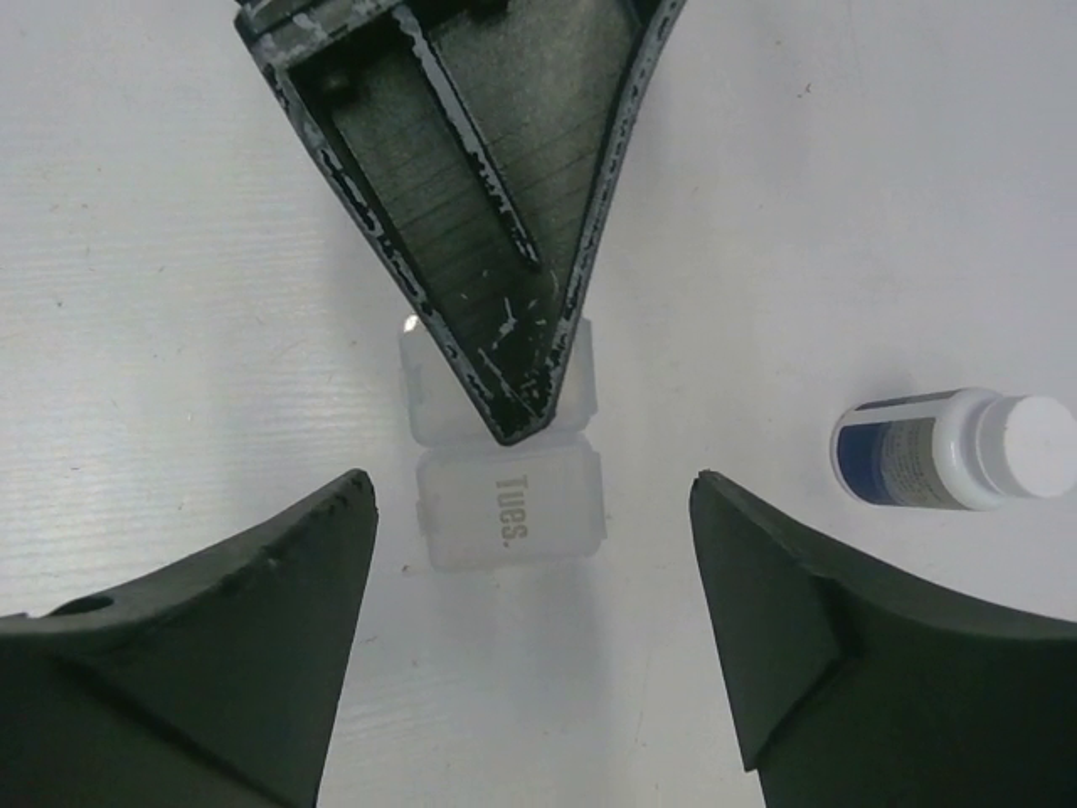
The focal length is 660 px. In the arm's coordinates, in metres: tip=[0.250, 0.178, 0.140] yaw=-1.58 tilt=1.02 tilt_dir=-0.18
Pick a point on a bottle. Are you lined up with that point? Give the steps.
Bottle: at (960, 450)
Spot straight below the gripper: (534, 486)
Offset right in the picture ≈ 0.185 m
Offset up in the picture ≈ 0.014 m
Picture right, in the arm's axes = (cos(yaw), sin(yaw)) = (cos(-1.58), sin(-1.58)) = (-0.009, -1.000)
Picture up, in the arm's axes = (-sin(yaw), cos(yaw)) = (1.000, -0.009)
Move = offset right * picture right + offset up * picture up = 0.185 * (-0.009, -1.000) + 0.014 * (1.000, -0.009) = (0.012, -0.185) m
New position = tip + move = (0.250, 0.178) + (0.012, -0.185) = (0.262, -0.007) m
Distance to move = sqrt(0.012^2 + (-0.185)^2) = 0.185 m
Lined up (within 0.02 m)? 0.185 >= 0.02, so no
